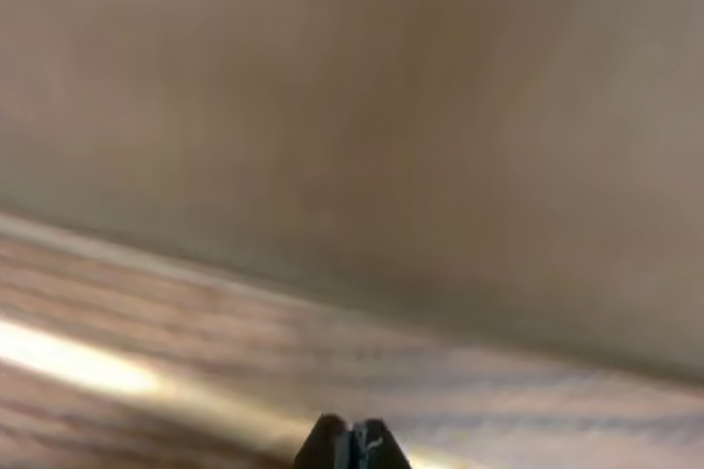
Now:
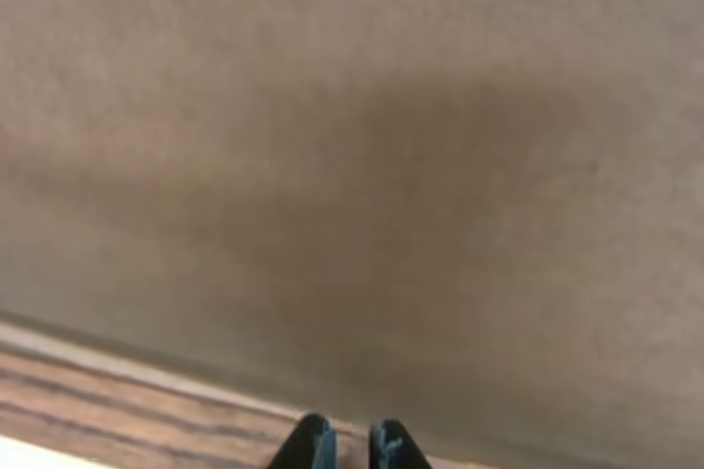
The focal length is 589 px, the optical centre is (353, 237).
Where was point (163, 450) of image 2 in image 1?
[161, 324]
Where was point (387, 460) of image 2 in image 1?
on the gripper
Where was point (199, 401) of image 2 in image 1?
[190, 284]
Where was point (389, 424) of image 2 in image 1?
on the gripper
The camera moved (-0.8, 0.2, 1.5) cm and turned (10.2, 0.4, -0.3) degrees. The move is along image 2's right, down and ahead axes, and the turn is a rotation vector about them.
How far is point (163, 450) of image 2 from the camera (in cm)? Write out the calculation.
Same point in image 1: (161, 324)
Lens distortion: small
Corrected for the turn = (161, 324) rotated by (-10.2, -0.4, 0.3) degrees = (147, 435)
Disparity in x = 147 - 163 = -16 px
Pixels from centre = 147 - 353 = -206 px
Depth = (focal length * move right - pixels from centre * move ahead) / disparity = (589 * (-0.8) - (-206) * 1.5) / (-16) = (-471.2 - (-309)) / (-16) = -162.2 / (-16) = 10.1 cm
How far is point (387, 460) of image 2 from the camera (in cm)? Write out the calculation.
Same point in image 1: it moves with the camera, so can't triangulate
Depth by eye: about 7.7 cm
